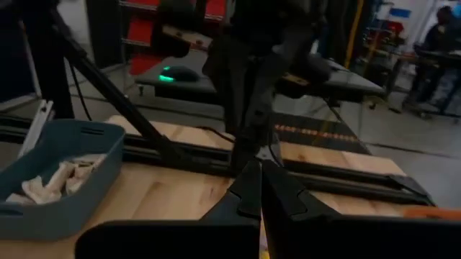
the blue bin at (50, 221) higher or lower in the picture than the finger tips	lower
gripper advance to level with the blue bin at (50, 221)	12.7 cm
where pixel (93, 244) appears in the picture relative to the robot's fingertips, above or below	below
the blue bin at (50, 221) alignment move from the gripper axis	23.2 cm left, 14.7 cm down
